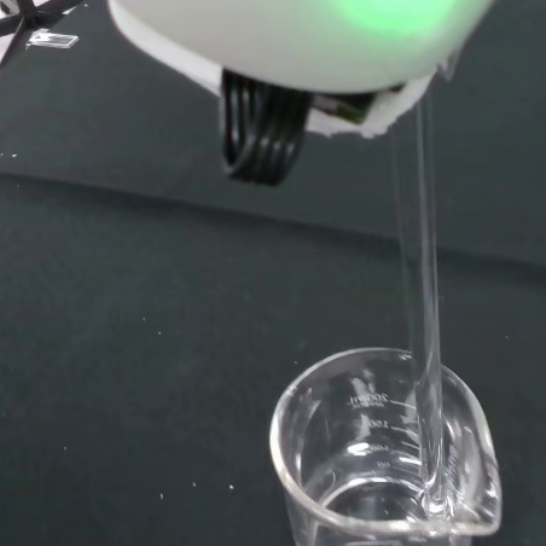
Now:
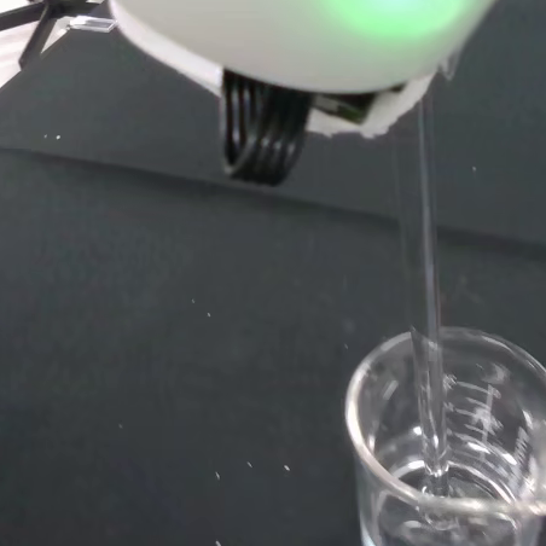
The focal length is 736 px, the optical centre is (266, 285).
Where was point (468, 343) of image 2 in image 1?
[394, 361]
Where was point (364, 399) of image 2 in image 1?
[287, 423]
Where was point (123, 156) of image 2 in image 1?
[78, 173]
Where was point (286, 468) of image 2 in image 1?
[231, 487]
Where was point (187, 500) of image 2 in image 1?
[130, 522]
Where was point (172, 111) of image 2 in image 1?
[128, 127]
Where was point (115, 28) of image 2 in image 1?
[76, 43]
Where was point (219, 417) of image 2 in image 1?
[165, 437]
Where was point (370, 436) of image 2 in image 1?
[295, 461]
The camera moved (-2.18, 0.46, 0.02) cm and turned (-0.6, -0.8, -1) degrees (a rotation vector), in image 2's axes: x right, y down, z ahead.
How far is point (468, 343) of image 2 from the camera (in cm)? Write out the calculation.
Same point in image 1: (394, 361)
Lens distortion: small
Without the rotation = (394, 361) rotated by (0.6, 0.8, 1) degrees = (403, 356)
Shift in x = 403 - 468 = -65 px
Pixels from centre = 403 - 266 = 137 px
Depth = (focal length × move right - pixels from centre × move ahead) / shift = (736 × (-2.18) - 137 × 0.02) / (-65) = (-1604.48 - 2.74) / (-65) = -1607.22 / (-65) = 24.7 cm
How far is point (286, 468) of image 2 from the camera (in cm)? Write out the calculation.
Same point in image 1: (231, 487)
Lens distortion: small
Without the rotation = (231, 487) rotated by (0.6, 0.8, 1) degrees = (238, 478)
Shift in x = 238 - 286 = -48 px
Pixels from centre = 238 - 266 = -28 px
Depth = (focal length × move right - pixels from centre × move ahead) / shift = (736 × (-2.18) - (-28) × 0.02) / (-48) = (-1604.48 - (-0.56)) / (-48) = -1603.92 / (-48) = 33.4 cm
